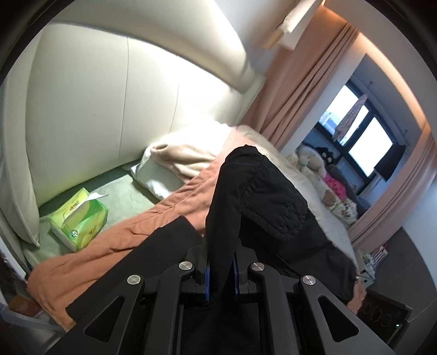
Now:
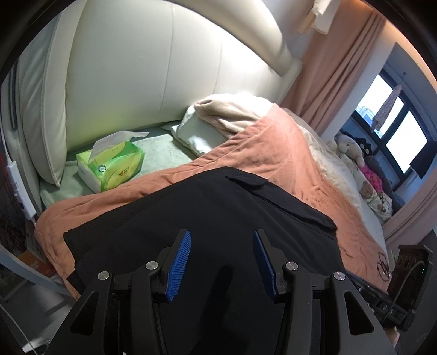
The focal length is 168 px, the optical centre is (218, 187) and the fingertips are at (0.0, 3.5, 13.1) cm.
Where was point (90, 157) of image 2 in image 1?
[63, 224]
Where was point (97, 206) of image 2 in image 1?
[76, 265]
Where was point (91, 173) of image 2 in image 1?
[65, 236]
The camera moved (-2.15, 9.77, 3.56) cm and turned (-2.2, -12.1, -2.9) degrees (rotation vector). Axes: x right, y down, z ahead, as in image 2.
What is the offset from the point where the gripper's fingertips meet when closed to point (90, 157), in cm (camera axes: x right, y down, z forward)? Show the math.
In image 1: (63, 224)
Lens distortion: too large to triangulate
Estimated depth ≈ 22.7 cm
Right of the camera ≈ -22.3 cm
Down from the camera ≈ -5.2 cm
Offset = (right, down, depth) − fingertips = (-22.3, -5.2, 22.7) − (0.0, 3.5, 13.1) = (-22.3, -8.7, 9.6) cm
Between the fingers? no
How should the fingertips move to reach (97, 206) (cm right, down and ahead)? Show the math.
In image 1: (76, 265)
Lens distortion: too large to triangulate
Estimated depth ≈ 23.4 cm
Right of the camera ≈ -21.0 cm
Down from the camera ≈ 3.3 cm
Offset = (right, down, depth) − fingertips = (-21.0, 3.3, 23.4) − (0.0, 3.5, 13.1) = (-21.0, -0.2, 10.3) cm
Between the fingers? no
